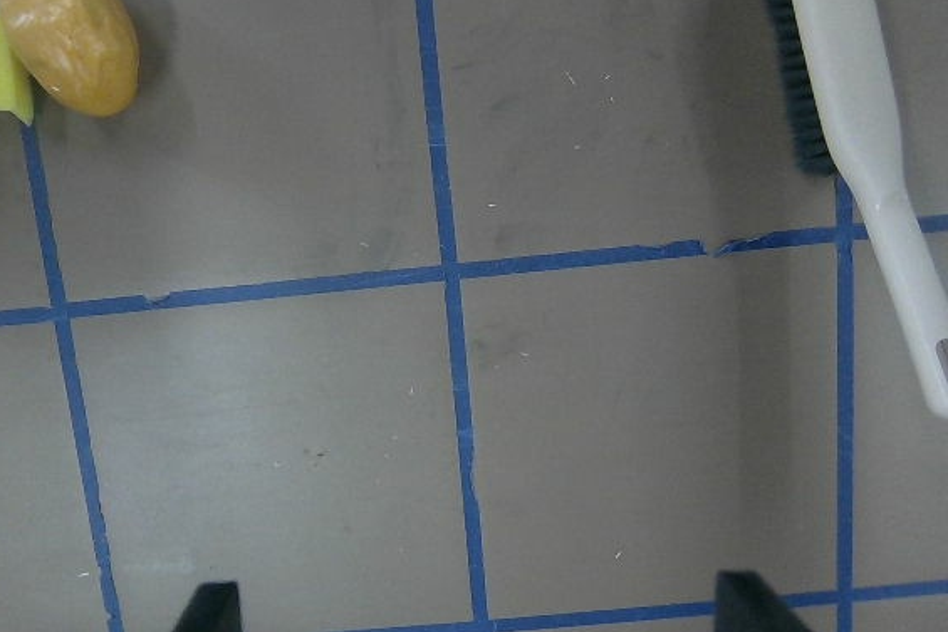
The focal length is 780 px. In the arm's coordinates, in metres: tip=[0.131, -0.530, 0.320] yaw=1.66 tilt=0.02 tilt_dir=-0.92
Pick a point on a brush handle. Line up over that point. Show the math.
Brush handle: pixel (898, 240)
Going straight down, the gripper lands at: (447, 347)
Error right in the image ≈ 0.235 m
Error up in the image ≈ 0.062 m
Image right, in the arm's axes = (cos(yaw), sin(yaw)) = (cos(1.66), sin(1.66)) = (-0.089, 0.996)
Image up, in the arm's axes = (-sin(yaw), cos(yaw)) = (-0.996, -0.089)
Move = error right × image right + error up × image up = 0.235 × (-0.089, 0.996) + 0.062 × (-0.996, -0.089) = (-0.083, 0.229) m
Goal = tip + move = (0.131, -0.530) + (-0.083, 0.229) = (0.048, -0.301) m
Length of the move = √((-0.083)² + 0.229²) = 0.244 m
Lined up before moving (within 0.02 m)? 0.244 ≥ 0.02, so no
